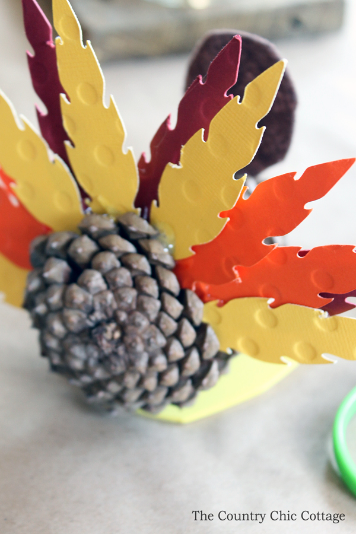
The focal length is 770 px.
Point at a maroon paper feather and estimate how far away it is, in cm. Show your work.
Position in the image: (188, 121)
Edge pixels: (134, 203), (240, 37)
Size in the image = sqrt((240 - 134)^2 + (203 - 37)^2) = 197 px
Physical size: about 5.6 cm
Depth = focal length * physical size / size in the image = 770 * 5.6 / 197 = 21.9 cm
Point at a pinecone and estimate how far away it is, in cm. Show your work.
Position in the image: (120, 315)
Edge pixels: (48, 235), (193, 397)
Size in the image = sqrt((193 - 48)^2 + (397 - 235)^2) = 217 px
Physical size: about 6.6 cm
Depth = focal length * physical size / size in the image = 770 * 6.6 / 217 = 23.4 cm
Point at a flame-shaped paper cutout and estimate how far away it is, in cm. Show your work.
Position in the image: (213, 167)
Edge pixels: (174, 256), (283, 60)
Size in the image = sqrt((283 - 174)^2 + (256 - 60)^2) = 224 px
Physical size: about 6.3 cm
Depth = focal length * physical size / size in the image = 770 * 6.3 / 224 = 21.7 cm
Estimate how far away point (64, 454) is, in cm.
26.1
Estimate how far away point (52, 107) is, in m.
0.235
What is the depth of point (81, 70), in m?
0.219
